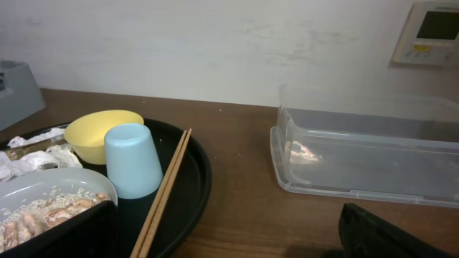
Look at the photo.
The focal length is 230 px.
- To set a sponge in the opposite half of the image from the blue cup, should the robot put it in the right or left half?
= right
- Compared with the right side of the image, does the left side show more or less of the blue cup?
= more
